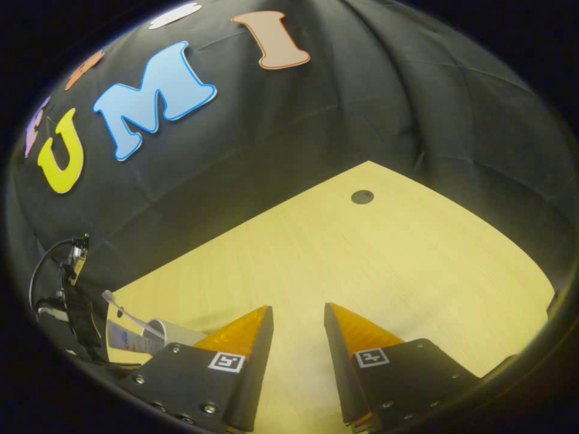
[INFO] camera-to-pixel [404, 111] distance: 19.8 in
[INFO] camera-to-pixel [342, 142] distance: 22.9 in
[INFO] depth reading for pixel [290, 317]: 11.4 in
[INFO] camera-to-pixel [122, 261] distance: 23.0 in
